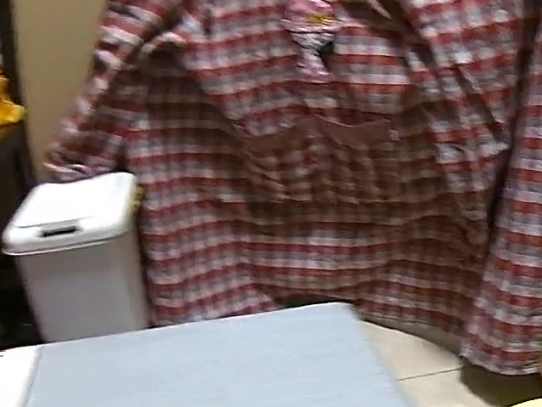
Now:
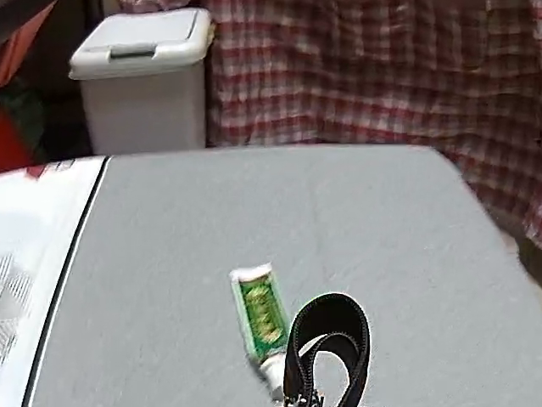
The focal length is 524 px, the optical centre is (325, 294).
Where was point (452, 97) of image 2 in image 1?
[375, 227]
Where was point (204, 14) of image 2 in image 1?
[128, 178]
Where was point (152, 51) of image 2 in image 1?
[77, 227]
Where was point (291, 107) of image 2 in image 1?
[224, 256]
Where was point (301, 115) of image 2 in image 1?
[235, 263]
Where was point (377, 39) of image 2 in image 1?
[295, 182]
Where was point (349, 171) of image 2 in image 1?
[257, 342]
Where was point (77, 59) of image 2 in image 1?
[10, 237]
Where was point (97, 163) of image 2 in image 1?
[32, 353]
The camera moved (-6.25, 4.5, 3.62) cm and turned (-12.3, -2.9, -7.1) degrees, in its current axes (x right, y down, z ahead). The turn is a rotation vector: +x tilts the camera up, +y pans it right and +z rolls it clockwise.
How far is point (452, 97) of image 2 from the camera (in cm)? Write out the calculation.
In image 1: (375, 227)
Lens distortion: too large to triangulate
Estimated depth ≈ 88.9 cm
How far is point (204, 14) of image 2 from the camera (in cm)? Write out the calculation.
In image 1: (128, 178)
Lens distortion: too large to triangulate
Estimated depth ≈ 75.5 cm
